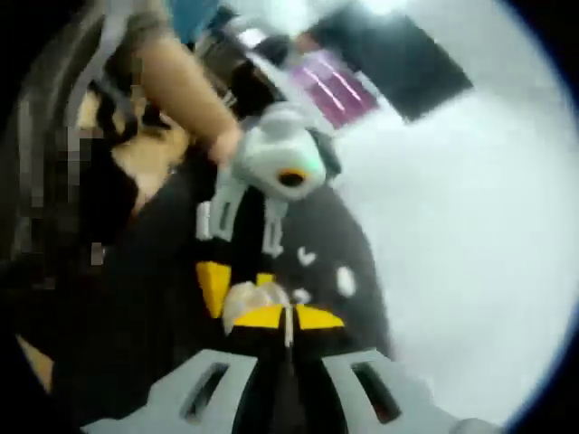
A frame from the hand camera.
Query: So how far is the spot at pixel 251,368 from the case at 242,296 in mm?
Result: ~98 millimetres.
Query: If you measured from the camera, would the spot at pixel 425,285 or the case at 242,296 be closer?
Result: The case at 242,296.
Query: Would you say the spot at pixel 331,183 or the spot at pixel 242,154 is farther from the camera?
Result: The spot at pixel 331,183.
